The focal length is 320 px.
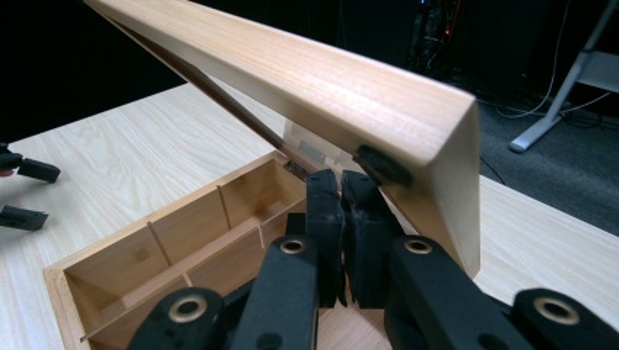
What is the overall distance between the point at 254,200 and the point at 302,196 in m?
0.058

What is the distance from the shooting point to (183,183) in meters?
0.434

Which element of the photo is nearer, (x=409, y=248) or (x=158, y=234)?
(x=409, y=248)

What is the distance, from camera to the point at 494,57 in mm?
1942

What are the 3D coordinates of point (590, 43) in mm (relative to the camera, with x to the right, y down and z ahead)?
(1298, -608, 1455)

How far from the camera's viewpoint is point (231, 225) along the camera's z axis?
35.3 centimetres

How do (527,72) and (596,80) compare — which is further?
(527,72)

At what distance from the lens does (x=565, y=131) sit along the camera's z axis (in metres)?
1.698

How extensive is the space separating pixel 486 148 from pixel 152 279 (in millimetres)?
1688

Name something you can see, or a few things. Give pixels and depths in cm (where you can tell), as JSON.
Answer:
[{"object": "tilted lid", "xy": [292, 80]}, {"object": "open box", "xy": [181, 241], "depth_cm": 31.4}]

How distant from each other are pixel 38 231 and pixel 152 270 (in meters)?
0.183

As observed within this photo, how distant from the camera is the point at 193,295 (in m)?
0.060

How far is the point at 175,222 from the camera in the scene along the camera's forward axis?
29.5cm

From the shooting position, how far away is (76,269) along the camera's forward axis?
0.251 m

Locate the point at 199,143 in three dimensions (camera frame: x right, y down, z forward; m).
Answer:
(-0.175, -0.049, 0.506)

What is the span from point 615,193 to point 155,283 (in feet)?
5.821

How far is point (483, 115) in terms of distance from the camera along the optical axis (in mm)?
1848

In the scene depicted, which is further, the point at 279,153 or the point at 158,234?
the point at 279,153
